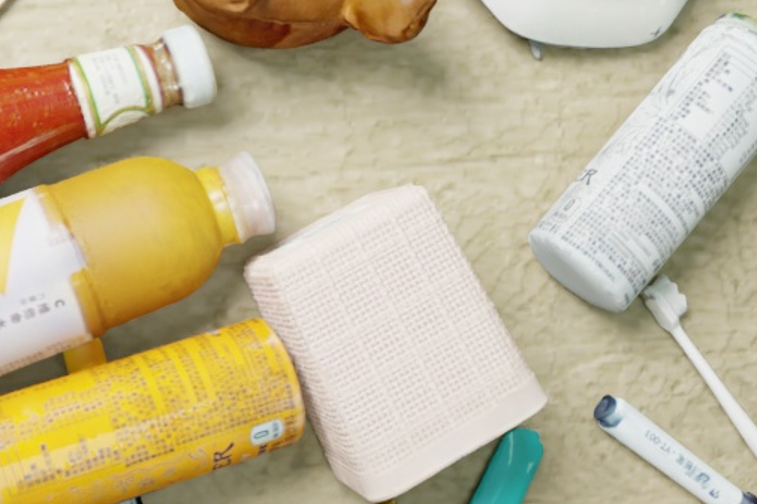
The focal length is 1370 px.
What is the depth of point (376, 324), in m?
0.561
